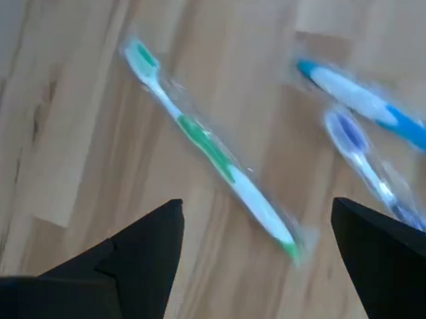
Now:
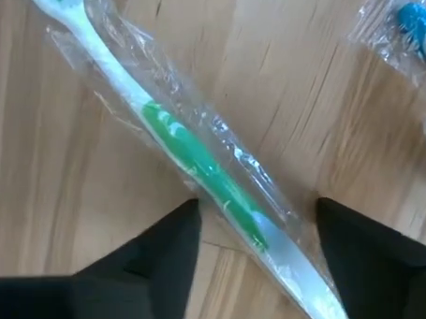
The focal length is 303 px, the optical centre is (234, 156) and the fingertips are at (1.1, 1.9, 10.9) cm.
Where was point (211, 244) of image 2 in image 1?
[209, 188]
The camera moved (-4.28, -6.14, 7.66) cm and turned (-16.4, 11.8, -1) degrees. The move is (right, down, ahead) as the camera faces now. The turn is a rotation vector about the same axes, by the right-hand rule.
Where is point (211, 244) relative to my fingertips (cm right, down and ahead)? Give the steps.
Same point in image 1: (209, 188)
Lens distortion: small
Corrected for the turn = (209, 188) rotated by (16.4, -11.8, 1) degrees = (143, 99)
Parallax in y = 99 - 244 = -145 px
Pixels from centre = 99 - 156 = -57 px
Depth = (focal length * move down - pixels from centre * move ahead) / parallax = (303 * (-6.14) - (-57) * 7.66) / (-145) = (-1860.42 - (-436.62)) / (-145) = -1423.8 / (-145) = 9.8 cm
Right of the camera = (x - centre x) * depth / focal length = (211 - 234) * 9.8 / 303 = -0.7 cm
Down from the camera = (y - centre y) * depth / focal length = (244 - 156) * 9.8 / 303 = 2.8 cm
Offset = (right, down, depth) - fingertips = (-0.7, 2.8, 9.8) - (1.1, 1.9, 10.9) = (-1.8, 0.9, -1.1) cm
If I closed now, would that point be between the fingertips? yes
